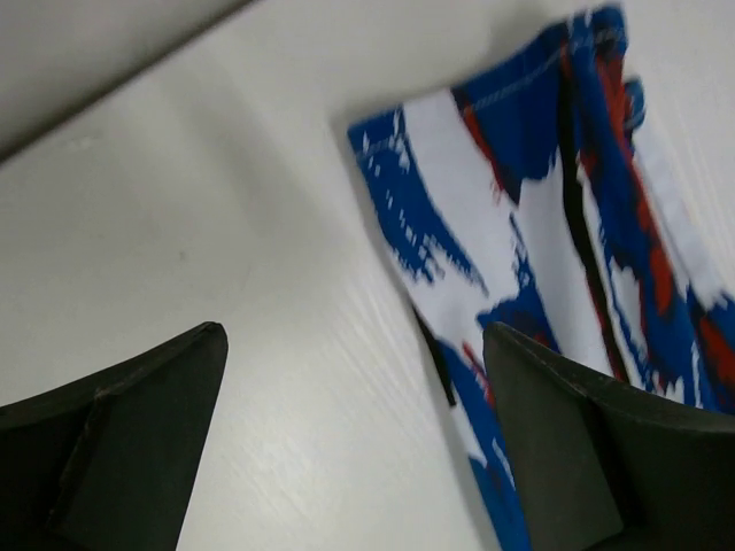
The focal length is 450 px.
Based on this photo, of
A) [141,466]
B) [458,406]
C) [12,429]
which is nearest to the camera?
[12,429]

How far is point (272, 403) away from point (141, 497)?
5.97 inches

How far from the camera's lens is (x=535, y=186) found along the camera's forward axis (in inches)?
8.93

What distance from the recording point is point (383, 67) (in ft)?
0.693

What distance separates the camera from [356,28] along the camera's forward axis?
206 millimetres

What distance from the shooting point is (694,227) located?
0.253 metres

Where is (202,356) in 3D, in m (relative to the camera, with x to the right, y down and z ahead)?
(-0.048, 0.021, 0.127)

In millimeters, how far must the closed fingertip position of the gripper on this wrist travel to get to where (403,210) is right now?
93

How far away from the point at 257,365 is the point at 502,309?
0.134 metres

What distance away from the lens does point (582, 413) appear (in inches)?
3.08

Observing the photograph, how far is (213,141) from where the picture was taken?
209 millimetres

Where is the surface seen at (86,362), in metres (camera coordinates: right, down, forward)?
(-0.143, 0.041, 0.225)

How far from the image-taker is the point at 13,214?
0.204 metres

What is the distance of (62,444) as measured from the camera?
0.229 ft

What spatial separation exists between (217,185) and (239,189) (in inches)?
0.40

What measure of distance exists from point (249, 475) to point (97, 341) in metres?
0.109

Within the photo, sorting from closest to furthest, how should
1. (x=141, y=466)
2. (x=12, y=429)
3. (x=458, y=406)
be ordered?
(x=12, y=429) → (x=141, y=466) → (x=458, y=406)

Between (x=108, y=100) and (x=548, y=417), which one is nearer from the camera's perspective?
(x=548, y=417)

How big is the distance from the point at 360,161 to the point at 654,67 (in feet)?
0.526

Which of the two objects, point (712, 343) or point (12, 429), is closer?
point (12, 429)

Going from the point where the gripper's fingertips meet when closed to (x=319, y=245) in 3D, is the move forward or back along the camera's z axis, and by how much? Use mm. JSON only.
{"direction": "forward", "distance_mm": 77}

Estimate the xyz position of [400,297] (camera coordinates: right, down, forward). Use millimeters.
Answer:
(16, 8, 240)

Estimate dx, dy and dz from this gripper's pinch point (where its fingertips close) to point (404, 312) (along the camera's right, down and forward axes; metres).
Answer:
(0.024, 0.000, 0.092)

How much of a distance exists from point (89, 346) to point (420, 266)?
0.172 m

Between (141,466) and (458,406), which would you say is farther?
(458,406)

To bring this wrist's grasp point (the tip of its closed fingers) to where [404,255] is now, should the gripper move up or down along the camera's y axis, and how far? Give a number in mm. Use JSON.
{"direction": "up", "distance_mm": 30}

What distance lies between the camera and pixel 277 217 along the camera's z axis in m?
0.221
